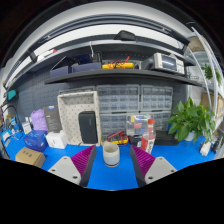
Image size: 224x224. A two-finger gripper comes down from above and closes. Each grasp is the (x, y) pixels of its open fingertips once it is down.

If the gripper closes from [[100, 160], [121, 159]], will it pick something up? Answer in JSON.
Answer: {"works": false, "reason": "slips"}

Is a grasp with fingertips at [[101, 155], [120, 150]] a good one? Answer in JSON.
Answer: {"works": true}

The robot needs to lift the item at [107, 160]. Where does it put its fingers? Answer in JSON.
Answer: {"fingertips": [[101, 152], [121, 151]]}

